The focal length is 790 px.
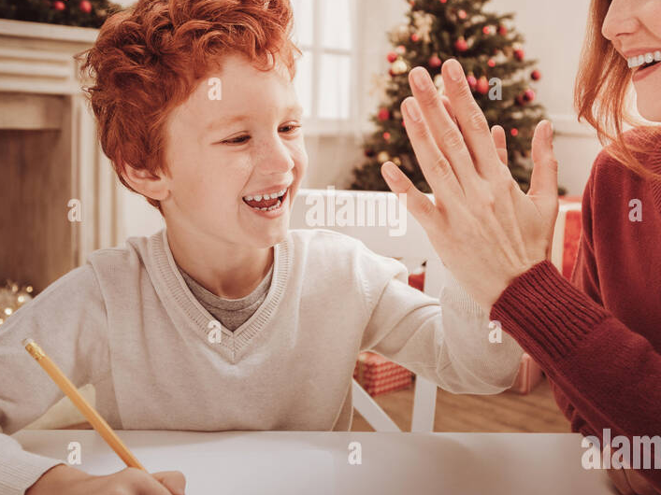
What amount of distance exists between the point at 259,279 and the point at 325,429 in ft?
0.77

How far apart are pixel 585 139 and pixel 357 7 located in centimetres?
154

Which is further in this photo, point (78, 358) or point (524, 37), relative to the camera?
point (524, 37)

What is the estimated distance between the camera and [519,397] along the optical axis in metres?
3.55

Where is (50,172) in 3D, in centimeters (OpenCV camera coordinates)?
(-115, -31, 330)

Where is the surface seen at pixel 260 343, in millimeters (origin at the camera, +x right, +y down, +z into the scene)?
(-95, 131, 1087)

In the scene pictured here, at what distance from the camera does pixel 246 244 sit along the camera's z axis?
3.41 feet

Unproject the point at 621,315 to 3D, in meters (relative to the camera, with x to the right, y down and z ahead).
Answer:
(0.38, 0.09, 1.02)

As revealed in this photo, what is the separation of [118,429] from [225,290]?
23 cm

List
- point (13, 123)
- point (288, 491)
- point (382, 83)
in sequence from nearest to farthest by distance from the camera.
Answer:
point (288, 491) → point (13, 123) → point (382, 83)

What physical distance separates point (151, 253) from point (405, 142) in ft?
10.9

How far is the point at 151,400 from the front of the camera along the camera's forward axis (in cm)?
106

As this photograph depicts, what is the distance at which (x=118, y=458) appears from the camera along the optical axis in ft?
2.82

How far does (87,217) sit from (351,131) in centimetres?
192

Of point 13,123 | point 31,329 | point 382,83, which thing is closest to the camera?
point 31,329

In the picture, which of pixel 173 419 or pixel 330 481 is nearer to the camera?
pixel 330 481

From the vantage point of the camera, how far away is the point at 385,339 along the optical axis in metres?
1.15

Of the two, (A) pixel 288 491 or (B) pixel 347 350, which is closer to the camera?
(A) pixel 288 491

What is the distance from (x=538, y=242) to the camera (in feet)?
2.52

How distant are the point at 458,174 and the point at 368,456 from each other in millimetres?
318

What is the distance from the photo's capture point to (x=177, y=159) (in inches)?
41.1

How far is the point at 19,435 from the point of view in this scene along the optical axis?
36.0 inches

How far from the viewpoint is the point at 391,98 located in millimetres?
4292
